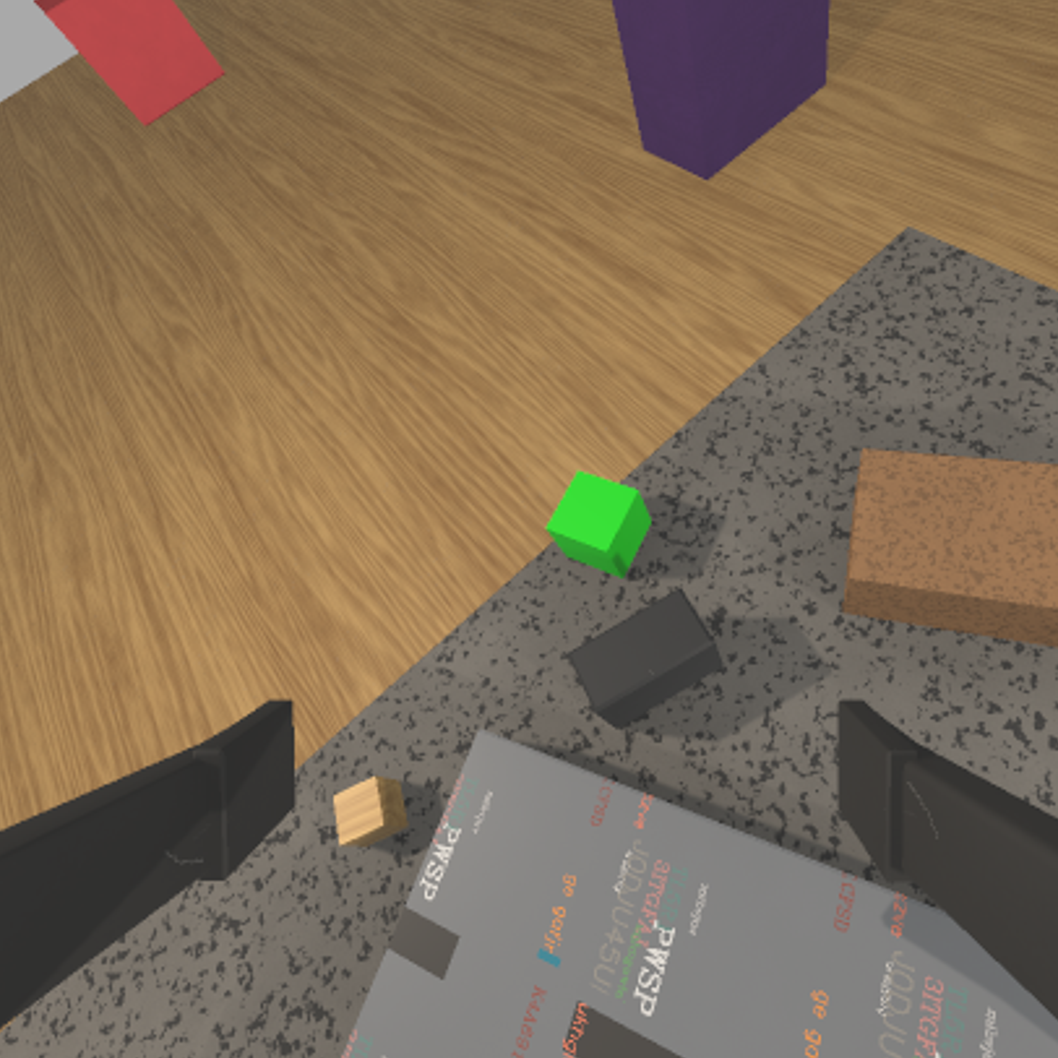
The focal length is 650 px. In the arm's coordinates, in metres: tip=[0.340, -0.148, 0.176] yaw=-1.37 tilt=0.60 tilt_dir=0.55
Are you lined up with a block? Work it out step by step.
Block: pixel (644, 660)
Going straight down, the gripper lands at: (664, 798)
Offset right in the picture ≈ 0.001 m
Offset up in the picture ≈ 0.040 m
Picture right, in the arm's axes = (cos(yaw), sin(yaw)) = (cos(-1.37), sin(-1.37)) = (0.199, -0.980)
Picture up, in the arm's axes = (-sin(yaw), cos(yaw)) = (0.980, 0.199)
Move = offset right × picture right + offset up × picture up = 0.001 × (0.199, -0.980) + 0.040 × (0.980, 0.199) = (0.039, 0.007) m
Goal = tip + move = (0.340, -0.148) + (0.039, 0.007) = (0.379, -0.141) m
Length of the move = √(0.039² + 0.007²) = 0.040 m
Lined up (within 0.02 m)? 0.040 ≥ 0.02, so no
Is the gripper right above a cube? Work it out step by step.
Cube: pixel (600, 522)
Going straight down, the gripper lands at: (664, 798)
Offset right in the picture ≈ -0.015 m
Offset up in the picture ≈ 0.096 m
Picture right, in the arm's axes = (cos(yaw), sin(yaw)) = (cos(-1.37), sin(-1.37)) = (0.199, -0.980)
Picture up, in the arm's axes = (-sin(yaw), cos(yaw)) = (0.980, 0.199)
Move = offset right × picture right + offset up × picture up = -0.015 × (0.199, -0.980) + 0.096 × (0.980, 0.199) = (0.091, 0.034) m
Goal = tip + move = (0.340, -0.148) + (0.091, 0.034) = (0.431, -0.114) m
Length of the move = √(0.091² + 0.034²) = 0.097 m
Lined up (within 0.02 m)? 0.097 ≥ 0.02, so no
